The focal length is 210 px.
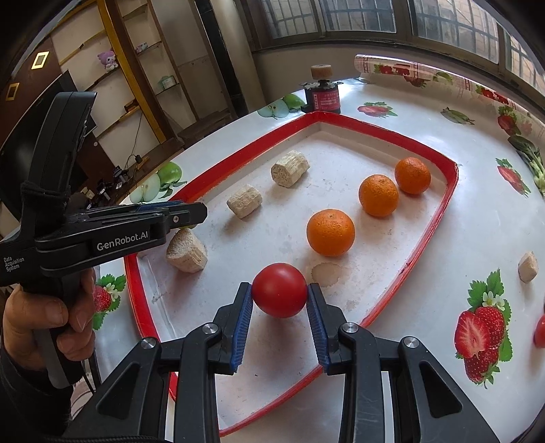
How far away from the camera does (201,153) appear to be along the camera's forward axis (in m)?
0.288

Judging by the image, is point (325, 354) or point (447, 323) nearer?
point (325, 354)

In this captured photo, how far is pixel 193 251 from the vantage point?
156mm

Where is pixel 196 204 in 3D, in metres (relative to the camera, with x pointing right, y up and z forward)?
(-0.071, 0.026, 0.171)

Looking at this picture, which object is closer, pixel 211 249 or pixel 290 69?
pixel 211 249

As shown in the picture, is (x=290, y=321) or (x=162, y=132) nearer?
(x=290, y=321)

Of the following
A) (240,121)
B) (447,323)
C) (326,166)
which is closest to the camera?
(447,323)

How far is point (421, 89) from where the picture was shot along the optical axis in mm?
321

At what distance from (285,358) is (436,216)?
6.27 inches

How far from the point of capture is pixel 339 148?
235 mm

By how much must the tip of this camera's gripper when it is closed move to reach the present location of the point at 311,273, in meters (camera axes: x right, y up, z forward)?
(0.023, 0.008, 0.020)

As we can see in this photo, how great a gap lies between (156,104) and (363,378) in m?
2.087

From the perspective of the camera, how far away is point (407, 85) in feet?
1.118

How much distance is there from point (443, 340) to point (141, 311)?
223mm

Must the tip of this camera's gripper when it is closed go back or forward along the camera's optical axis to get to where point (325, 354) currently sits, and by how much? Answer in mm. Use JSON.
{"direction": "back", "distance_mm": 59}

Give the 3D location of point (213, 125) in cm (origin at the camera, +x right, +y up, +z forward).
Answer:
(-46.8, 78.2, 131.3)

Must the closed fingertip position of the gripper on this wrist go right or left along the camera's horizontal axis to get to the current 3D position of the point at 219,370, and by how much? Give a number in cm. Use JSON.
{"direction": "left", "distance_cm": 2.3}

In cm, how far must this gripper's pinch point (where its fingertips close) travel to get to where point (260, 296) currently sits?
2.0

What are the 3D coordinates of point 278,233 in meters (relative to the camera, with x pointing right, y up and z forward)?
(0.000, 0.001, 0.178)

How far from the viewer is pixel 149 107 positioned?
1.341 meters

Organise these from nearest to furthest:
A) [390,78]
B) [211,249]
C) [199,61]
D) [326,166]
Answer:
[211,249] < [326,166] < [390,78] < [199,61]

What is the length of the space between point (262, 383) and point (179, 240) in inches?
4.85

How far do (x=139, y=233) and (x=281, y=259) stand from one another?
0.104 m

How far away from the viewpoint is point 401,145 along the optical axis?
0.625 ft

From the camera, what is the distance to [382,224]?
0.159 metres

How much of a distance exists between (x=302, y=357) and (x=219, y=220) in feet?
0.481

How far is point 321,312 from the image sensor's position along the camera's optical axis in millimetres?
91
